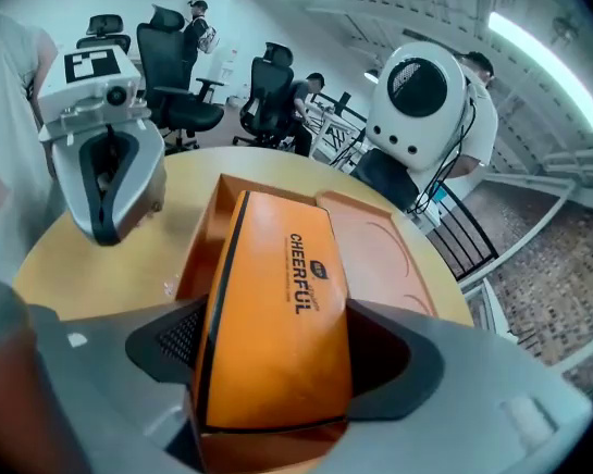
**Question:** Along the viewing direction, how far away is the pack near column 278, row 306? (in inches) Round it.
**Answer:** Estimated at 3 in.

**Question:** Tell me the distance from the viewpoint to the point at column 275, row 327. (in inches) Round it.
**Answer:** About 3 in.

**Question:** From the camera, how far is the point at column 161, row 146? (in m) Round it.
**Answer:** The point at column 161, row 146 sits about 0.09 m away.

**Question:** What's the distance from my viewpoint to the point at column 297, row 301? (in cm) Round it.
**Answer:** The camera is 8 cm from the point at column 297, row 301.

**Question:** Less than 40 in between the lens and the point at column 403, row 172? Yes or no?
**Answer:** Yes

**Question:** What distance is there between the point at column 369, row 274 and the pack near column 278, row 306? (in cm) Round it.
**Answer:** Close to 11 cm.

